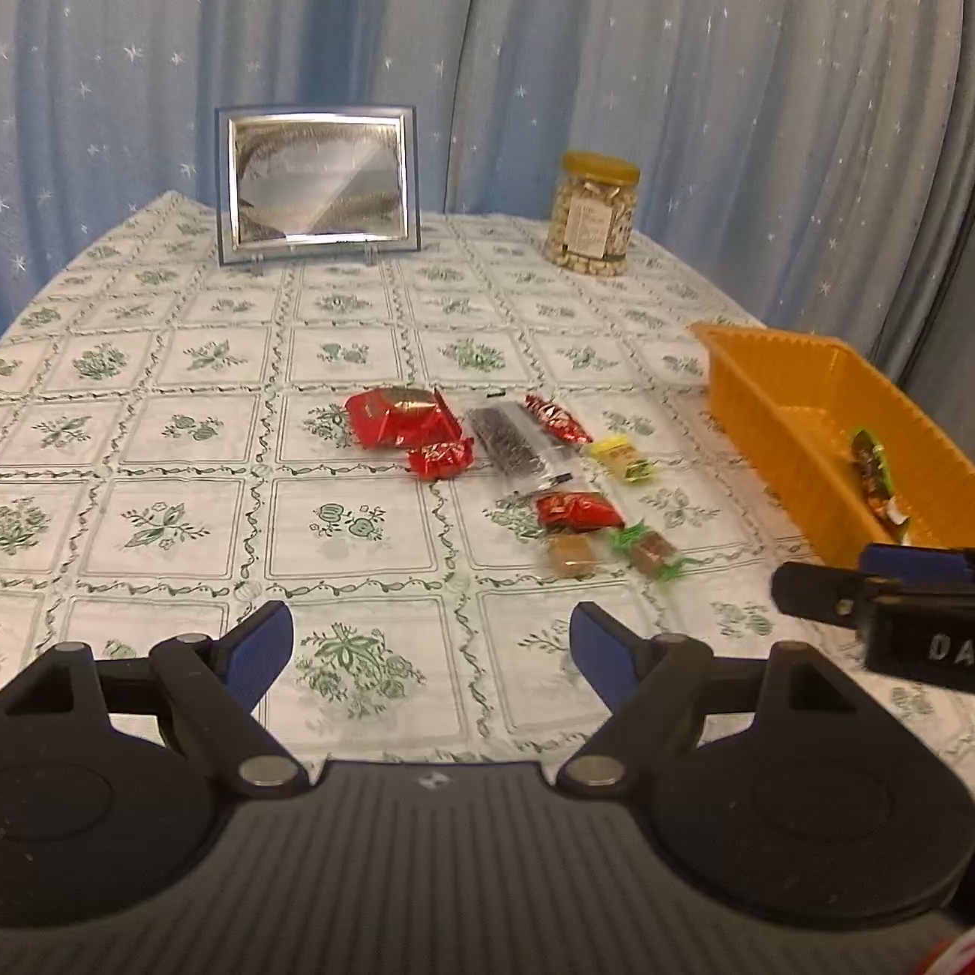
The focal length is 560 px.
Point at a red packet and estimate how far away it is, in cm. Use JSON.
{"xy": [407, 418], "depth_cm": 33.4}
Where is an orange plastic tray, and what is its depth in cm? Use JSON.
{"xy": [790, 397], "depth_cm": 44.0}
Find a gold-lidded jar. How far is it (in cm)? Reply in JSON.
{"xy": [595, 205], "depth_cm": 57.0}
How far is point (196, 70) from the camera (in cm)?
59.6
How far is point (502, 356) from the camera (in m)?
0.445
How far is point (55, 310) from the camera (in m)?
0.448
